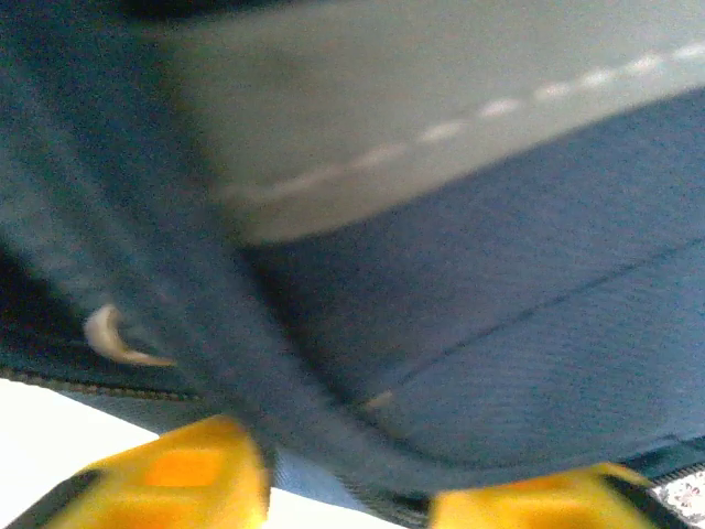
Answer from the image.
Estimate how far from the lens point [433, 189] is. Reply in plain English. Point [433, 189] sits about 62 mm away.
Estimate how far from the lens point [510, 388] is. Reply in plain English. Point [510, 388] sits about 69 mm away.
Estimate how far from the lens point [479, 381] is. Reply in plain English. Point [479, 381] sits about 68 mm away.
